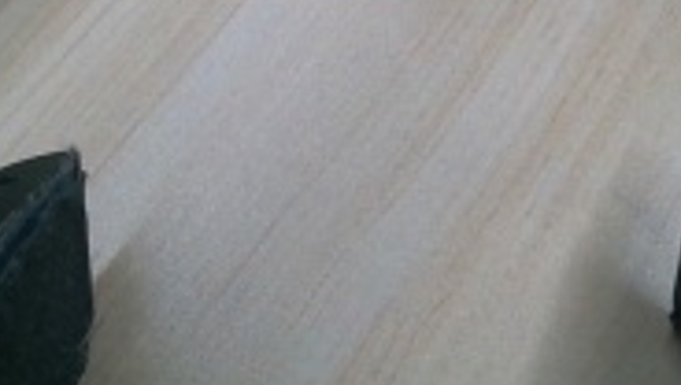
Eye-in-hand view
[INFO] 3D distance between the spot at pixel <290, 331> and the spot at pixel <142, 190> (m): 0.03
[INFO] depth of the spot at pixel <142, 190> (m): 0.11
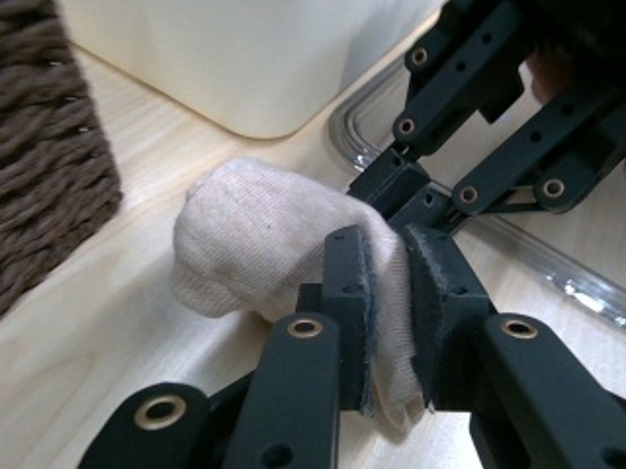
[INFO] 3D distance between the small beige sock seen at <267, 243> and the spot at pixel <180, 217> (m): 0.02
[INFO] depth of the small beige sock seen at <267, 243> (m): 0.09
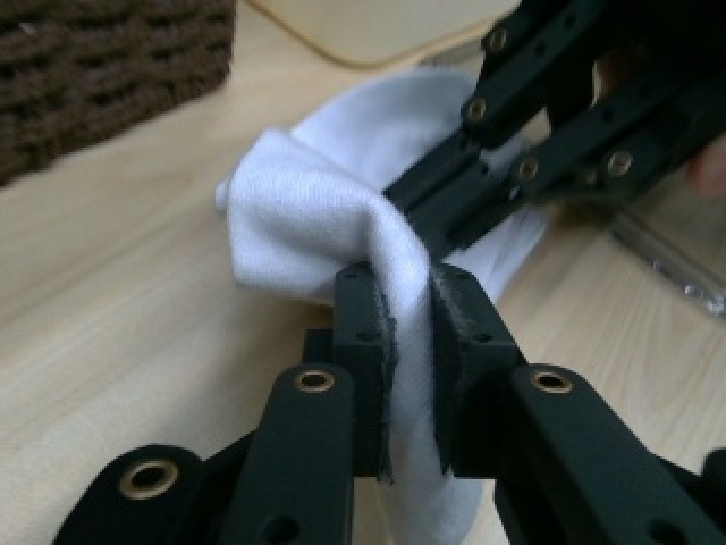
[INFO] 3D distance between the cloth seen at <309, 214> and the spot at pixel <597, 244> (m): 0.16
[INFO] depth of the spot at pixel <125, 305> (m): 0.14
